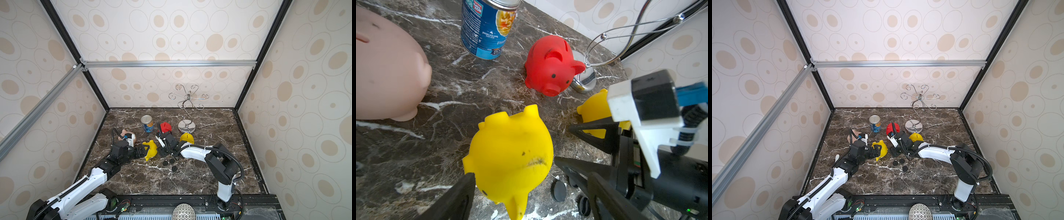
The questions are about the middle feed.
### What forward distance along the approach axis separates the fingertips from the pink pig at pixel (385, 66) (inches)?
Around 1.8 inches forward.

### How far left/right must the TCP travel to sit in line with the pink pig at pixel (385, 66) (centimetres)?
Close to 12.4 centimetres to the left.

